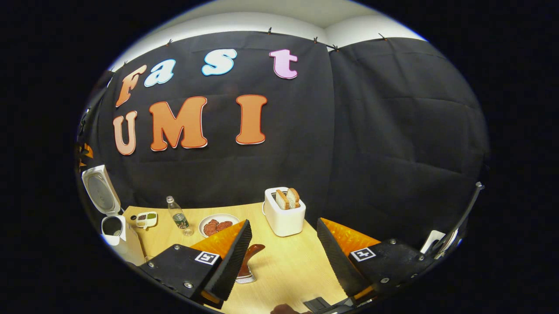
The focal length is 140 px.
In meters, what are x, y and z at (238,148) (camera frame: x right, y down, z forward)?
(-0.234, -0.070, 0.754)

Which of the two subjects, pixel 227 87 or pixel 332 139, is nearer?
pixel 227 87

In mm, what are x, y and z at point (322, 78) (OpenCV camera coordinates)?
(287, -634, 779)

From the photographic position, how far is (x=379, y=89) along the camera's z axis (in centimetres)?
55.2

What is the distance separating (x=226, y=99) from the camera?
640mm

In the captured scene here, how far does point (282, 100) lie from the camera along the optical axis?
0.753m

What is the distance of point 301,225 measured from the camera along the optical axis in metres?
0.493

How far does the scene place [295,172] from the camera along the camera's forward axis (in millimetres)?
923

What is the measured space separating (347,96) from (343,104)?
0.240 feet

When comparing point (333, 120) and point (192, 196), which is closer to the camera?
point (192, 196)

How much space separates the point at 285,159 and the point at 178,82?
857mm

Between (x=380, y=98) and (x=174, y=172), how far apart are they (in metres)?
1.274

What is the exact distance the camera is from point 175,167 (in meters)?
0.644

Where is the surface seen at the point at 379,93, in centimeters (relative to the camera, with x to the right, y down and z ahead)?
(56.4, -42.9, 55.7)

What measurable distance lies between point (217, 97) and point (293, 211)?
0.707 m

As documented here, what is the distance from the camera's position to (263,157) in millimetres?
824

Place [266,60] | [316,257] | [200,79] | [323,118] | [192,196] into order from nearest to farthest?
[316,257]
[200,79]
[266,60]
[192,196]
[323,118]

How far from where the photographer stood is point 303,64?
2.317 ft

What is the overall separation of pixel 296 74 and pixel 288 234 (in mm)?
971

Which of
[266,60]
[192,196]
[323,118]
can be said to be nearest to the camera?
[266,60]

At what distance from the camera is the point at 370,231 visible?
23.30 inches

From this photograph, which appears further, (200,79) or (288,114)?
(288,114)

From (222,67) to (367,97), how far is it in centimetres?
85.2
